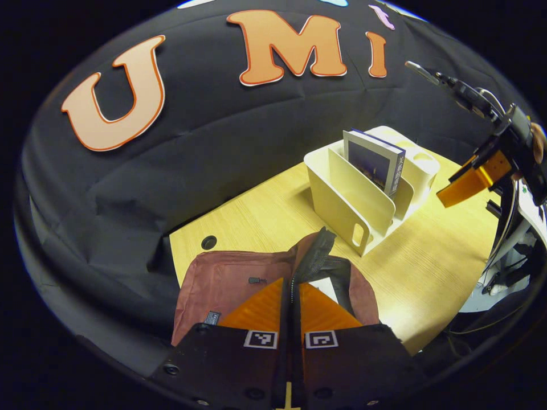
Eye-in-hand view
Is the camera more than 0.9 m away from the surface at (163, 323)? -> No.
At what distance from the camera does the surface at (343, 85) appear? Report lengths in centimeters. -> 46.1 cm.
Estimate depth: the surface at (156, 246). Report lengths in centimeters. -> 53.6 cm.
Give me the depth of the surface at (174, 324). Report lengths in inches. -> 9.6 in.
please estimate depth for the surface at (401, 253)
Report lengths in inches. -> 14.2 in.
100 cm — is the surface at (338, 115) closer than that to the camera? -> Yes.
